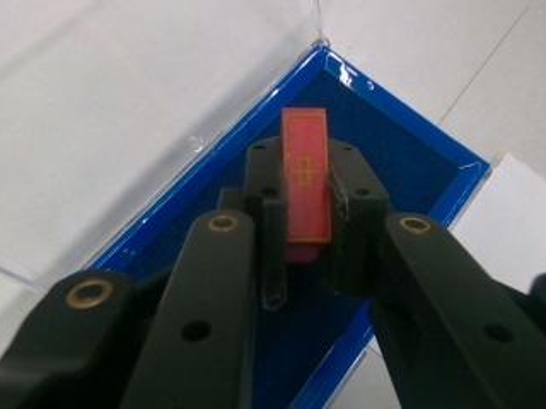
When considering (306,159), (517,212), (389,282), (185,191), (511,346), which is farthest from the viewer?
(517,212)

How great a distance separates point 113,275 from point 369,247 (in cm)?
5.6

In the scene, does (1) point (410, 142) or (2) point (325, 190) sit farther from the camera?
(1) point (410, 142)

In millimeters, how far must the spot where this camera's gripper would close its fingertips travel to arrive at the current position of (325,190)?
12

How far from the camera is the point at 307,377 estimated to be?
0.113 meters

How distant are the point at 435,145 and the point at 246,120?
73 mm

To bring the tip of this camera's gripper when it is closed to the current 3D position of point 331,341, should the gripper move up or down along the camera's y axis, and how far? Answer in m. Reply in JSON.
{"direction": "down", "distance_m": 0.048}

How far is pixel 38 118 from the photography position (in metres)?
0.150

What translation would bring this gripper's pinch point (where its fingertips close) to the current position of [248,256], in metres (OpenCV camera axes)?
(-0.009, 0.014, -0.038)

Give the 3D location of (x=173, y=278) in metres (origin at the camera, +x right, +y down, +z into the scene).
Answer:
(-0.017, 0.013, 0.064)

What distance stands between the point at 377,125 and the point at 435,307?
0.326 feet

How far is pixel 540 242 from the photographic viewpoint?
0.147 meters

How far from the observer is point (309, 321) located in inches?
4.65

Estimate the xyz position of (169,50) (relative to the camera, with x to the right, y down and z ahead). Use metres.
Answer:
(-0.046, -0.069, 0.165)

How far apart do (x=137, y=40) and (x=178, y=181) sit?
0.267 ft

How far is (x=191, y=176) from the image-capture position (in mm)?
128

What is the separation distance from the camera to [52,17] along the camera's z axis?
0.543ft

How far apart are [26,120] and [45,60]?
0.096 feet

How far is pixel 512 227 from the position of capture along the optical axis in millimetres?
148

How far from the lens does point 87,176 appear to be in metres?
0.144

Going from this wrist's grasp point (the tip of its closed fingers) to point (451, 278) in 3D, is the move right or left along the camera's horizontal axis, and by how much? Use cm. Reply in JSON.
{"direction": "right", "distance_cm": 2.6}

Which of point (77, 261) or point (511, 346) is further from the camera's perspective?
point (77, 261)

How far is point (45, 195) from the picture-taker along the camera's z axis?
0.141 m

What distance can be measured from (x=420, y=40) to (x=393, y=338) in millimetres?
153

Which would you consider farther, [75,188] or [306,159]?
[75,188]

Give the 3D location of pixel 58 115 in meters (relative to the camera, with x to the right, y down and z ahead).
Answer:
(-0.088, -0.037, 0.151)

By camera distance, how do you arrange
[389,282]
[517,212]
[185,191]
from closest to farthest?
[389,282], [185,191], [517,212]
